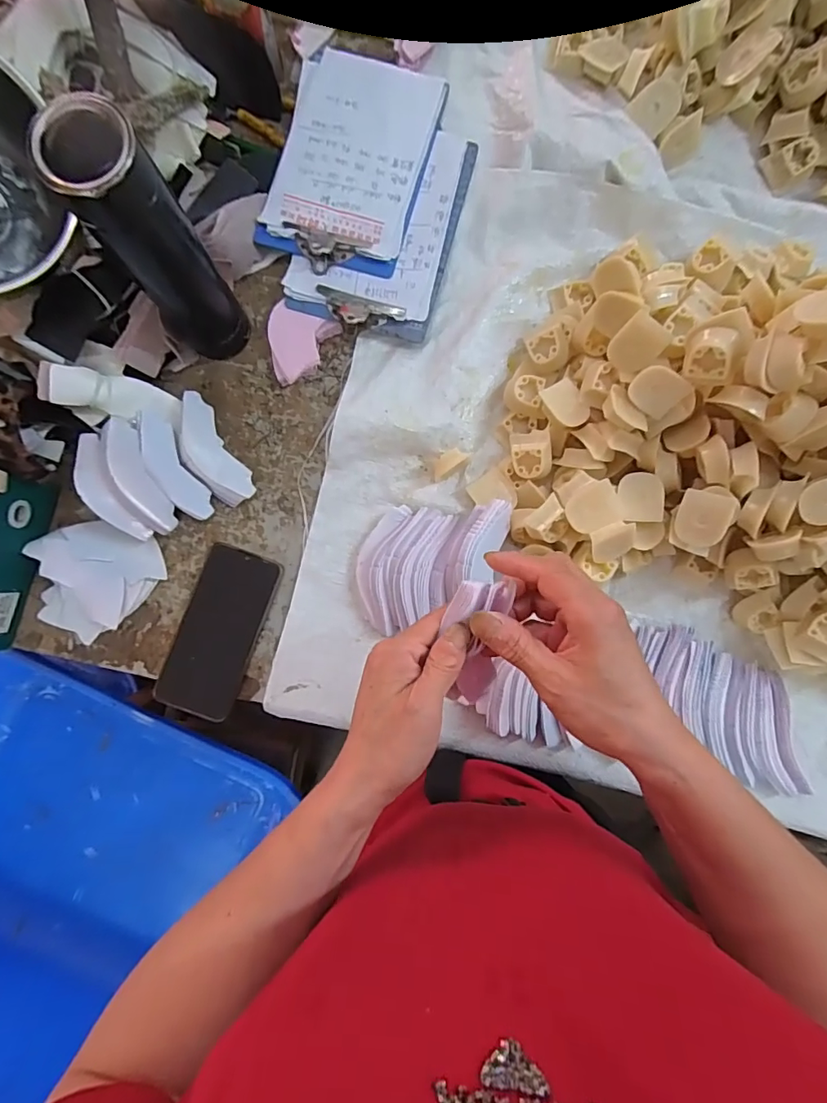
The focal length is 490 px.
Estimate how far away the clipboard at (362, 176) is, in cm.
51.1
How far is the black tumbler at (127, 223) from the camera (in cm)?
39.9
